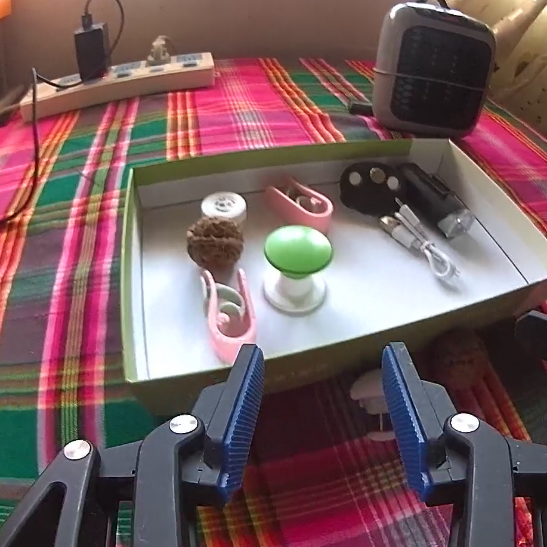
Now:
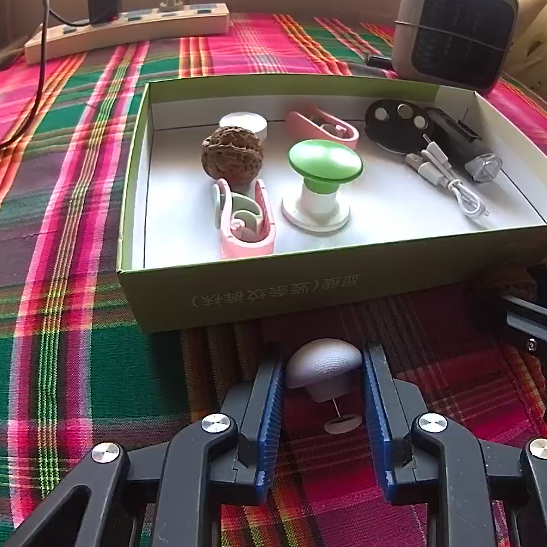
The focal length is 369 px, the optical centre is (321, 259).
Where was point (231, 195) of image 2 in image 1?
[215, 288]
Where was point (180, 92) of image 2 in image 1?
[164, 173]
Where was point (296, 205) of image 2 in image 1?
[275, 288]
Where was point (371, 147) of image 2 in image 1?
[346, 214]
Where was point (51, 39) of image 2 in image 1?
[44, 98]
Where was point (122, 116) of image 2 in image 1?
[115, 189]
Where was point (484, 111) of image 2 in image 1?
[458, 160]
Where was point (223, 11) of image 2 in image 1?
[209, 62]
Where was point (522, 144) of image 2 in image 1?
[496, 194]
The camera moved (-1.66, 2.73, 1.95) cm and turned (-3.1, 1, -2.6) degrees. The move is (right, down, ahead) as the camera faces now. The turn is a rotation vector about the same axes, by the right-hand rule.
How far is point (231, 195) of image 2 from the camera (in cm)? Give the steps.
Match in image 1: (215, 288)
Lens distortion: small
Without the rotation = (215, 288) rotated by (3.1, -1, 2.6) degrees = (208, 263)
Disparity in y = 263 - 195 = 68 px
Pixels from centre = 263 - 259 = 4 px
Depth = (focal length * move down - pixels from centre * move ahead) / disparity = (369 * 2.73 - 4 * 1.95) / 68 = (1007.37 - 7.8) / 68 = 999.57 / 68 = 14.7 cm
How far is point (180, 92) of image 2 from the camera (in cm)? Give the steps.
Match in image 1: (164, 173)
Lens distortion: too large to triangulate
Estimated depth: about 19.0 cm
